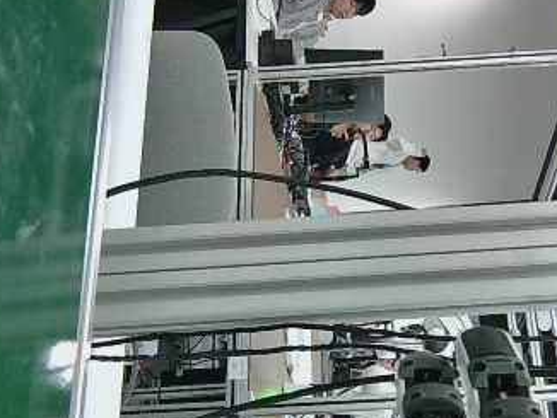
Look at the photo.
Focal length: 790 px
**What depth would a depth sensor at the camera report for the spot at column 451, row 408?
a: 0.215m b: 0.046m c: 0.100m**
a: 0.215m

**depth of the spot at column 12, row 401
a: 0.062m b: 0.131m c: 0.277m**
c: 0.277m

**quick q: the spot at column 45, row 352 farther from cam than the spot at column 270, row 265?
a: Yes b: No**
b: No

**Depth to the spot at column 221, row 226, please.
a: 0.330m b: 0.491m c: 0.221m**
b: 0.491m

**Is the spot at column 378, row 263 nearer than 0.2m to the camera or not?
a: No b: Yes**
a: No

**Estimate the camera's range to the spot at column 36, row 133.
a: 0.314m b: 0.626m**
a: 0.314m

